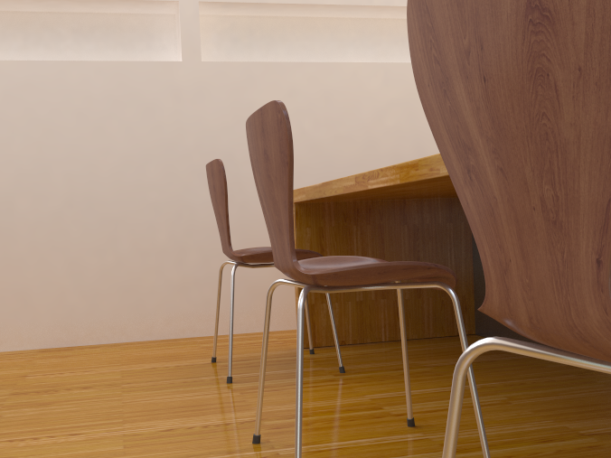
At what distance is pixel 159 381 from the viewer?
252 centimetres

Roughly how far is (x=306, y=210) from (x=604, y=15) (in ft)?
8.51

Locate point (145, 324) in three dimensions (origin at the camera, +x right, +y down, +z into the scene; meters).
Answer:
(-0.69, 0.42, 3.48)

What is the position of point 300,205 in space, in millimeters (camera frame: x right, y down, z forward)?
(-19, -88, 3050)

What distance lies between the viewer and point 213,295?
3.55m

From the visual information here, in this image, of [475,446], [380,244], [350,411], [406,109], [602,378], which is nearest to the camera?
[475,446]

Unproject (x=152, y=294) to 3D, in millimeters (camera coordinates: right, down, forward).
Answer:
(-667, 284, 3491)

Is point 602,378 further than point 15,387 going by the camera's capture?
No

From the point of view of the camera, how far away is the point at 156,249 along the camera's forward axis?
3496 millimetres

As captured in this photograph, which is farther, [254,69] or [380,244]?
[254,69]

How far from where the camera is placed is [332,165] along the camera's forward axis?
3680mm

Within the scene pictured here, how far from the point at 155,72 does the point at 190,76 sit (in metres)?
0.15

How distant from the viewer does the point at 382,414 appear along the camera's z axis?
6.39 feet

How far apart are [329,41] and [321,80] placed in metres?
0.34

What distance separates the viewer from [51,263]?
3396 millimetres

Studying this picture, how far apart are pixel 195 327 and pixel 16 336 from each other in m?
0.75

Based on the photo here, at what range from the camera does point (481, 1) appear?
589 millimetres

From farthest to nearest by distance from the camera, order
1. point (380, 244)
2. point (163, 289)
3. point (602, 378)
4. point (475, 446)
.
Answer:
point (163, 289), point (380, 244), point (602, 378), point (475, 446)

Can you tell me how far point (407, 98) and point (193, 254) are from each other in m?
1.23

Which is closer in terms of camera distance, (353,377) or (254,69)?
(353,377)

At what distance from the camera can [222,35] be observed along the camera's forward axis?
379cm

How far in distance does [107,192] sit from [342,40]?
4.47ft

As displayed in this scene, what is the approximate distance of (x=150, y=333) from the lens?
3488 millimetres
